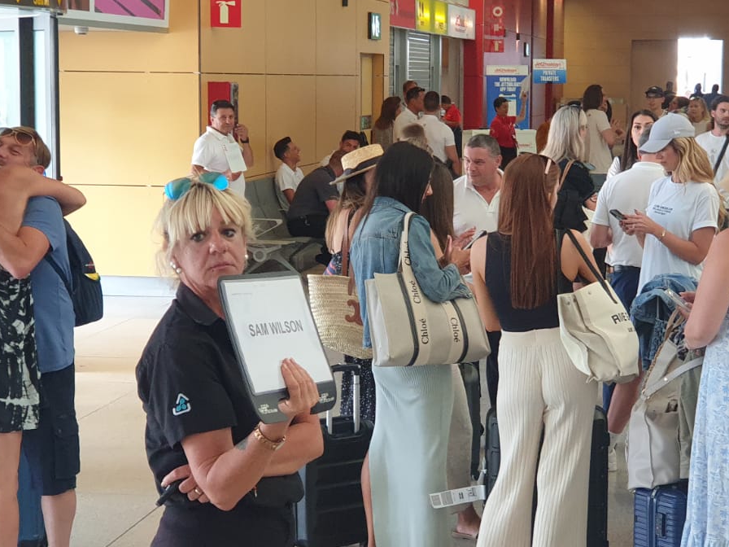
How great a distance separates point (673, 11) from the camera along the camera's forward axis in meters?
35.6

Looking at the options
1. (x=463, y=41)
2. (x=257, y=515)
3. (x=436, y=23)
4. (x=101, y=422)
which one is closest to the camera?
(x=257, y=515)

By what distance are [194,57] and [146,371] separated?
29.2 ft

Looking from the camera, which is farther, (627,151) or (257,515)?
(627,151)

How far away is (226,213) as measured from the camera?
2.41 m

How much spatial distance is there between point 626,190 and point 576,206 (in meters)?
0.36

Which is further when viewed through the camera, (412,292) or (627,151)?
(627,151)

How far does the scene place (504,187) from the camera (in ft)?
12.9

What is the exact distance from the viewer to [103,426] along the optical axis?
6576mm

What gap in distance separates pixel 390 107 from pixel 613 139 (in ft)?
8.13

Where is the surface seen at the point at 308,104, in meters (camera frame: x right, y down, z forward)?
(-0.65, -1.97, 14.24)

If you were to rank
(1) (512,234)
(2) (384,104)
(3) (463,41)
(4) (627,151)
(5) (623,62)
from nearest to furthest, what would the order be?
(1) (512,234)
(4) (627,151)
(2) (384,104)
(3) (463,41)
(5) (623,62)

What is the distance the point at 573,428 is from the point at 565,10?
114ft

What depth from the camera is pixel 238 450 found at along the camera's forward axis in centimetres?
222

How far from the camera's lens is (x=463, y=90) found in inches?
1059

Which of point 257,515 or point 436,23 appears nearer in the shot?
point 257,515

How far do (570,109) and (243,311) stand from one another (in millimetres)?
4619

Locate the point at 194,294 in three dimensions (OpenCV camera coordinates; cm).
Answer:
(-32, 4, 235)

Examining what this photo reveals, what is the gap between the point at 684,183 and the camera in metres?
5.35

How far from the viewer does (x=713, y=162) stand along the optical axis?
364 inches

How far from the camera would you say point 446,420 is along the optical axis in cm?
430

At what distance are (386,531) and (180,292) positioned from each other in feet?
7.57

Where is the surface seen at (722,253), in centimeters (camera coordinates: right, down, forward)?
(101, -6, 338)
